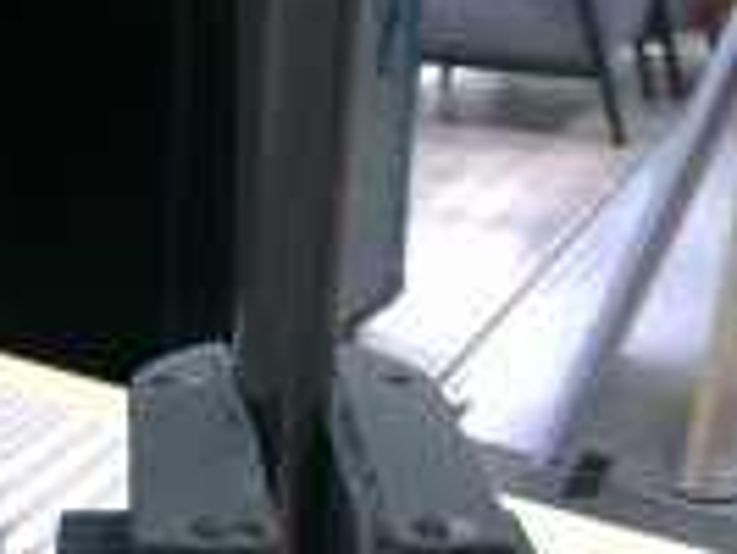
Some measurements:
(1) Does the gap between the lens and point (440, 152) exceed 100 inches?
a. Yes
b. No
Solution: a. Yes
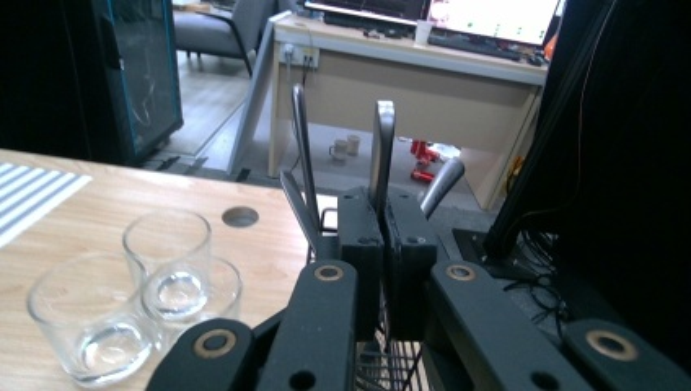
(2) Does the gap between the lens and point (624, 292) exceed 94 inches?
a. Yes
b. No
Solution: b. No
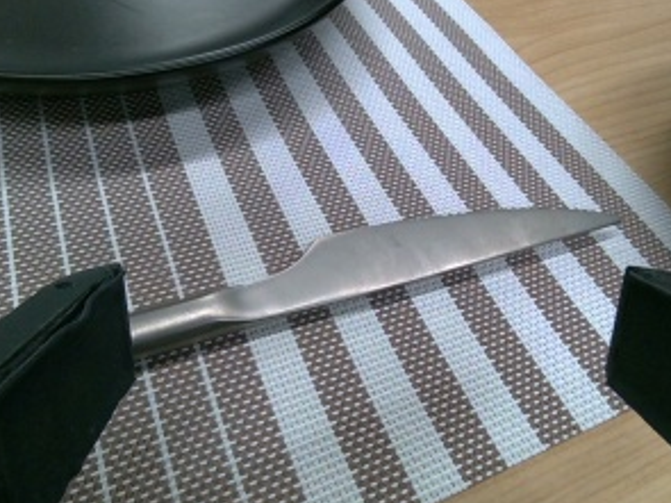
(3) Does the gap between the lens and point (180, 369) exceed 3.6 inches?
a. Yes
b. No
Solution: a. Yes
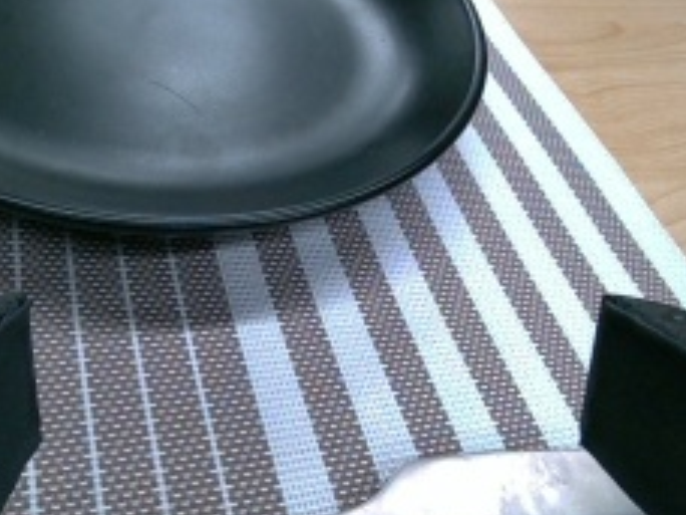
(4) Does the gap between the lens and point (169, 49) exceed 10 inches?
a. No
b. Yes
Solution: a. No
